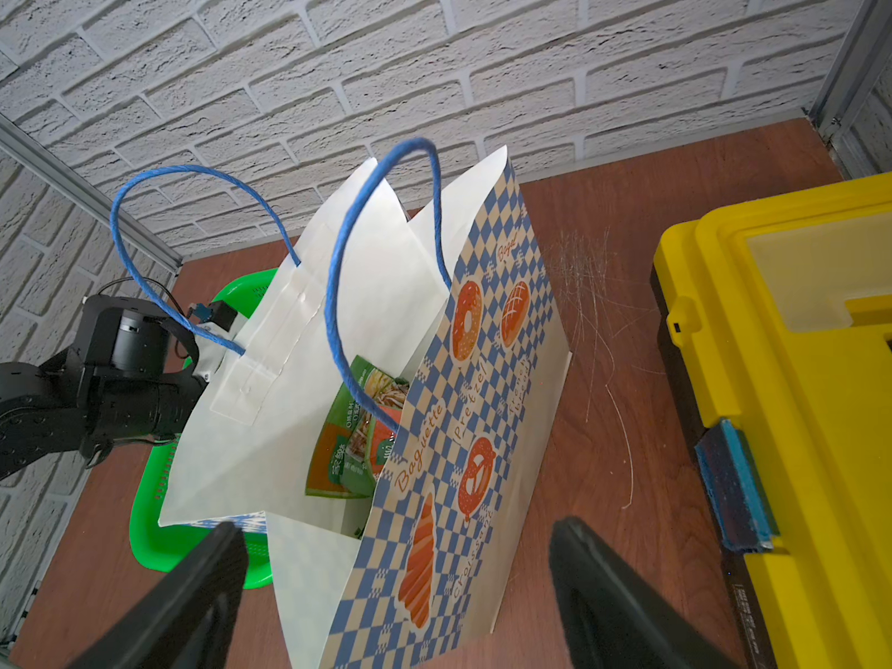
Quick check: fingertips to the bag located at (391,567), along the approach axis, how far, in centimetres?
5.4 centimetres
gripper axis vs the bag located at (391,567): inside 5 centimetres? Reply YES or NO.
NO
